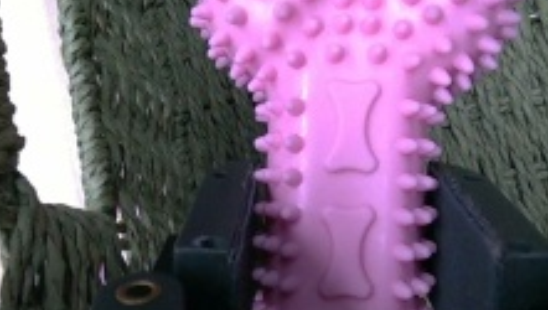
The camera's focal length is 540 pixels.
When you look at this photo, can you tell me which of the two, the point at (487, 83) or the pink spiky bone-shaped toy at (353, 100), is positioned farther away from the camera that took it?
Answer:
point at (487, 83)
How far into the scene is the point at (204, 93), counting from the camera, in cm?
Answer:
19.5
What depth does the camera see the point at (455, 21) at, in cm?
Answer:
8.1
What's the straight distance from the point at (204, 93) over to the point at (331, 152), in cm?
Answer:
12.2
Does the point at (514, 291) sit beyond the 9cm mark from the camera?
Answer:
Nope
